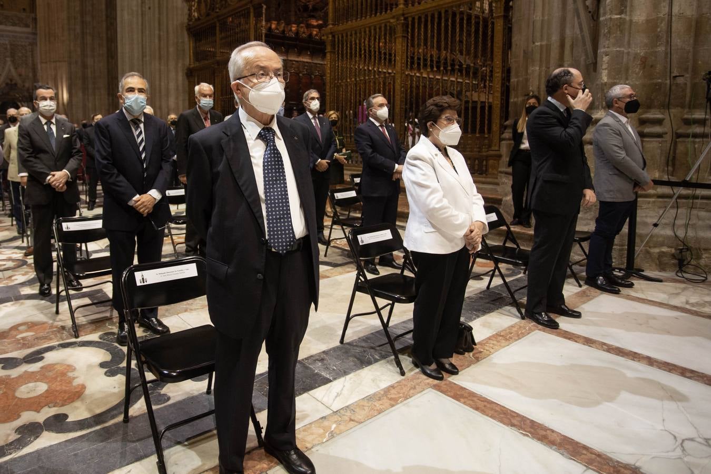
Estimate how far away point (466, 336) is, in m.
3.639
